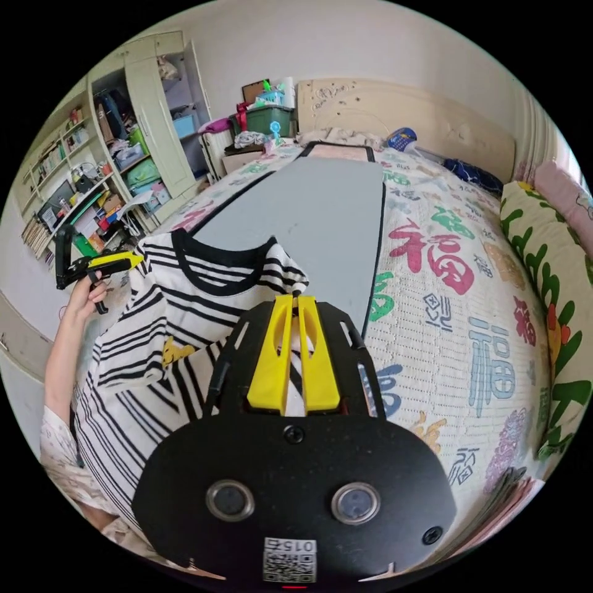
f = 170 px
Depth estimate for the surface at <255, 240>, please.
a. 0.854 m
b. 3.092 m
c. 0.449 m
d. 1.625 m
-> c
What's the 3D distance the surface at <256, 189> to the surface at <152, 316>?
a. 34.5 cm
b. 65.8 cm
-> b
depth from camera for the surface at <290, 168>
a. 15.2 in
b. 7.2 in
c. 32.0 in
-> c
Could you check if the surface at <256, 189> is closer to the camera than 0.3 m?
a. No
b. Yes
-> a
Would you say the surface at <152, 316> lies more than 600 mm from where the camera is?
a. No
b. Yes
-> a
